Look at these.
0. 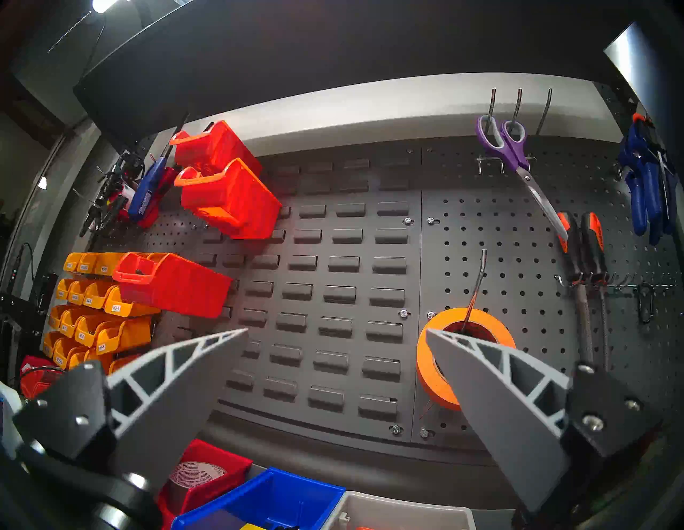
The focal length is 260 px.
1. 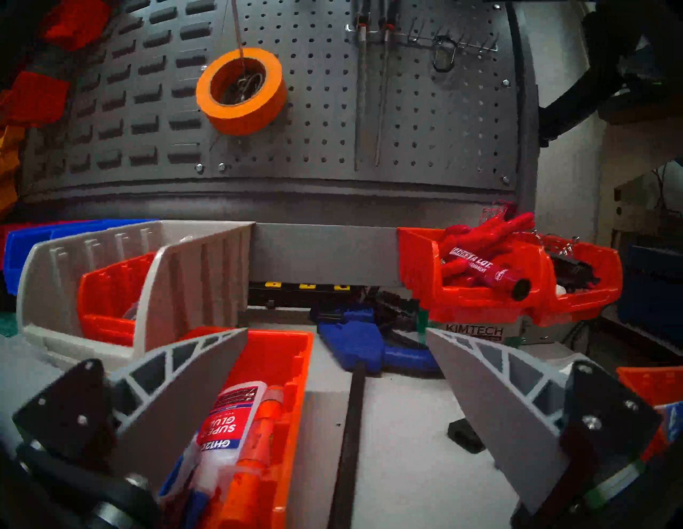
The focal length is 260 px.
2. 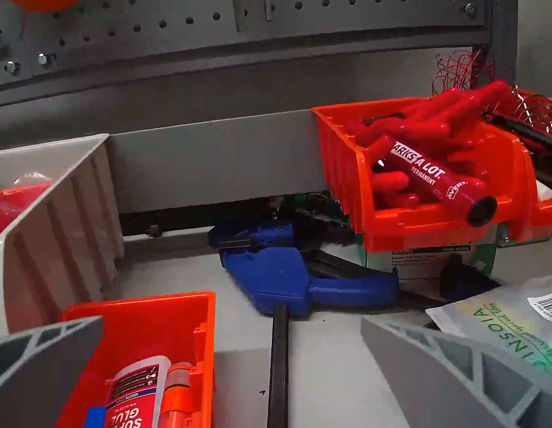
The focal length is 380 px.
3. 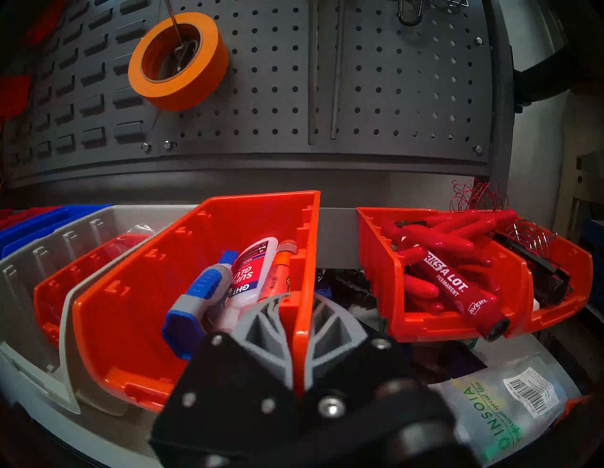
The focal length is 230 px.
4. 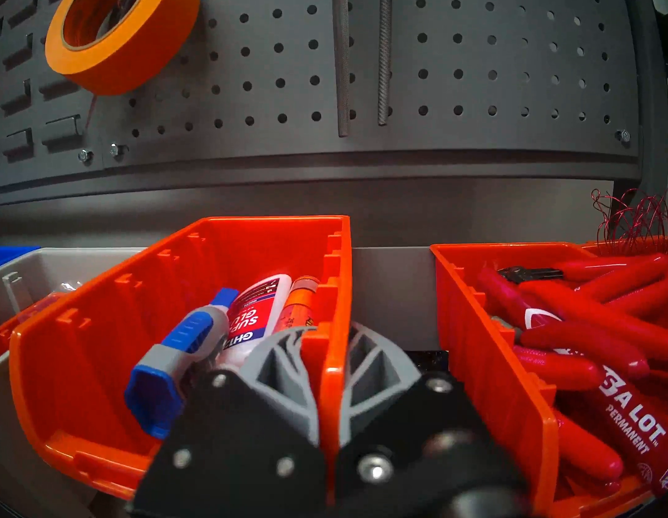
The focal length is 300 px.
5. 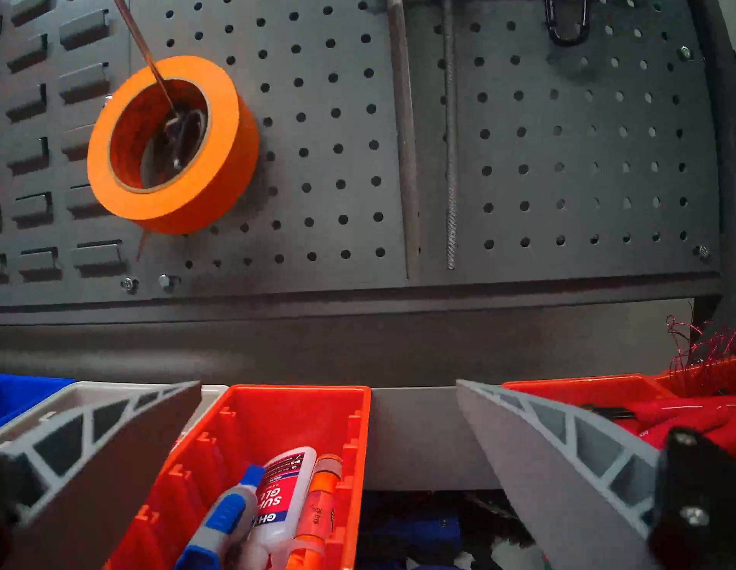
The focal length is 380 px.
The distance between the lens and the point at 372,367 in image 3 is 6.3 cm.
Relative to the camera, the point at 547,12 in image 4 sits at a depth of 17.2 cm.
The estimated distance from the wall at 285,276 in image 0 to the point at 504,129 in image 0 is 40.2 cm.
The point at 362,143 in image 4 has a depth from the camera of 21.3 cm.
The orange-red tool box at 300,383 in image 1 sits 14.6 cm from the camera.
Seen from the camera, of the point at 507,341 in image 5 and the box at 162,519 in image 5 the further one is the point at 507,341 in image 5.
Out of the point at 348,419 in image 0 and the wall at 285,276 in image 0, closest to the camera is the point at 348,419 in image 0.
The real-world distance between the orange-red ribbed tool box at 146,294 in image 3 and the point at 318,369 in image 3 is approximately 10.6 cm.
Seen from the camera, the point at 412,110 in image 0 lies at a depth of 65.0 cm.
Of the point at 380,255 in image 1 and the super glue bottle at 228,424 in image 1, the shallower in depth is the super glue bottle at 228,424 in image 1.
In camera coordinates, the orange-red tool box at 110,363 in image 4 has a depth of 11.0 cm.
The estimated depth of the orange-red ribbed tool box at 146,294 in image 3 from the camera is 12.0 cm.
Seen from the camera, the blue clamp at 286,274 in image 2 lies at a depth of 32.9 cm.
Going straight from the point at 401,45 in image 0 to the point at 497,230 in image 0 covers 41.7 cm.
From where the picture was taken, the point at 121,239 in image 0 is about 64.0 cm away.
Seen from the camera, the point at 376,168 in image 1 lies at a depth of 36.5 cm.
